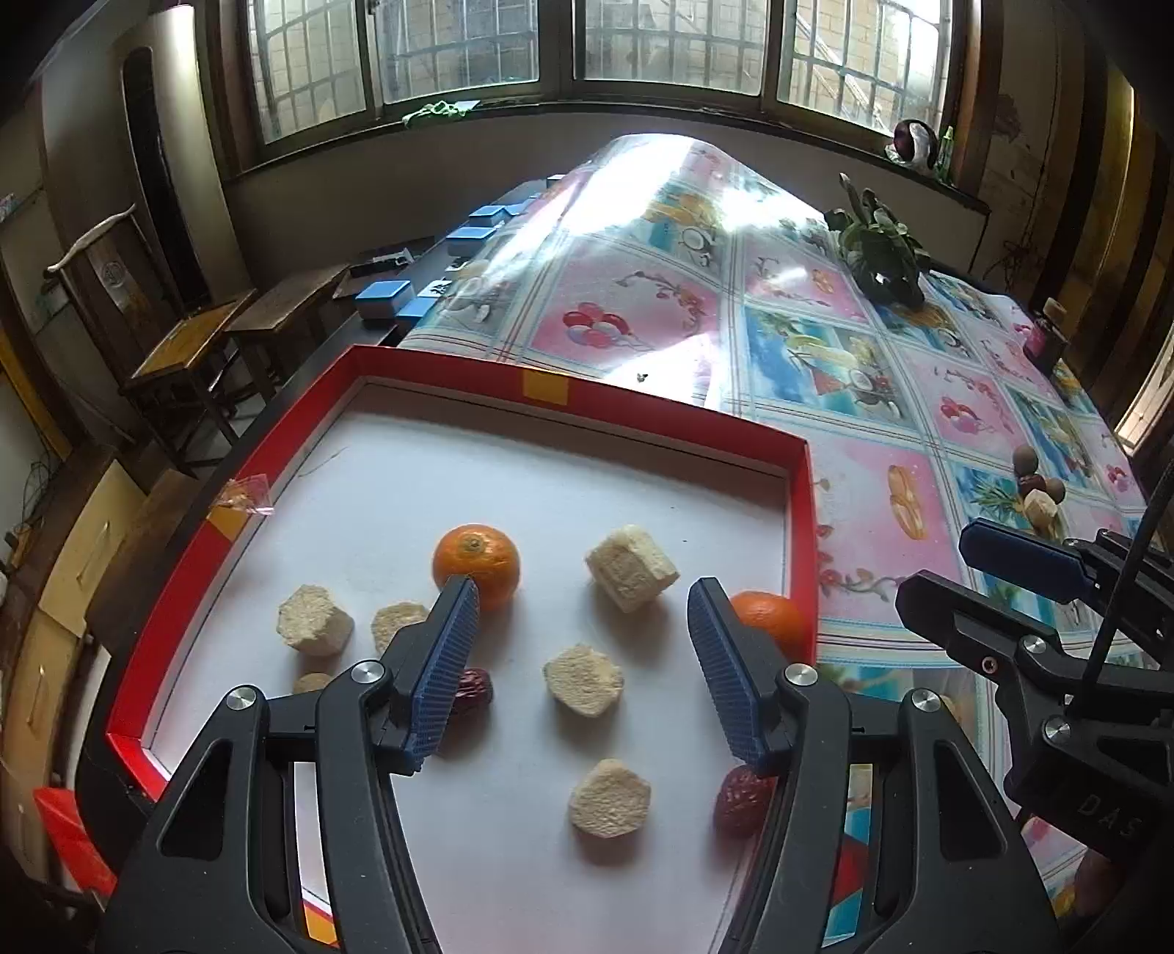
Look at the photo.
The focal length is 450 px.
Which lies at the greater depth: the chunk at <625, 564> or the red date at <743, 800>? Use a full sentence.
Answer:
Of the chunk at <625, 564> and the red date at <743, 800>, the one sitting further away is the chunk.
